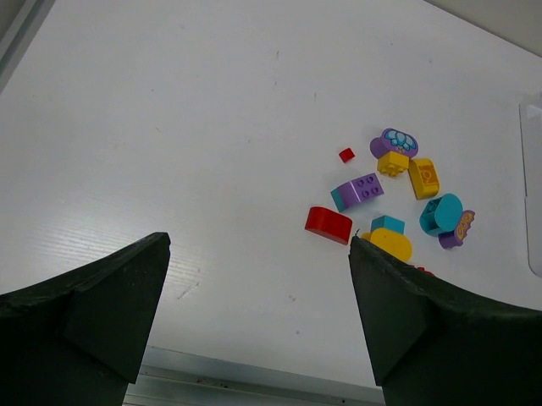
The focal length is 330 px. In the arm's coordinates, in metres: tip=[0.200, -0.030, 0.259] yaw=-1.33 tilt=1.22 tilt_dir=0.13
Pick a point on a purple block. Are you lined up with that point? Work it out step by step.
Purple block: at (395, 141)
Spot straight below the gripper: (199, 285)
Gap right in the image ~ 0.262 m
Gap up in the image ~ 0.210 m
Image right, in the arm's axes = (cos(yaw), sin(yaw)) = (cos(-1.33), sin(-1.33)) = (0.238, -0.971)
Image up, in the arm's axes = (-sin(yaw), cos(yaw)) = (0.971, 0.238)
Move = gap right * image right + gap up * image up = 0.262 * (0.238, -0.971) + 0.210 * (0.971, 0.238) = (0.266, -0.204) m
Goal = tip + move = (0.200, -0.030) + (0.266, -0.204) = (0.466, -0.234) m
Distance to move = sqrt(0.266**2 + (-0.204)**2) = 0.335 m
Lined up (within 0.02 m)? 0.335 >= 0.02, so no
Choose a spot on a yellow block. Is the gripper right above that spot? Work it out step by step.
Yellow block: at (424, 178)
Spot straight below the gripper: (199, 285)
Gap right in the image ~ 0.315 m
Gap up in the image ~ 0.165 m
Image right, in the arm's axes = (cos(yaw), sin(yaw)) = (cos(-1.33), sin(-1.33)) = (0.238, -0.971)
Image up, in the arm's axes = (-sin(yaw), cos(yaw)) = (0.971, 0.238)
Move = gap right * image right + gap up * image up = 0.315 * (0.238, -0.971) + 0.165 * (0.971, 0.238) = (0.235, -0.267) m
Goal = tip + move = (0.200, -0.030) + (0.235, -0.267) = (0.435, -0.297) m
Distance to move = sqrt(0.235**2 + (-0.267)**2) = 0.356 m
Lined up (within 0.02 m)? 0.356 >= 0.02, so no
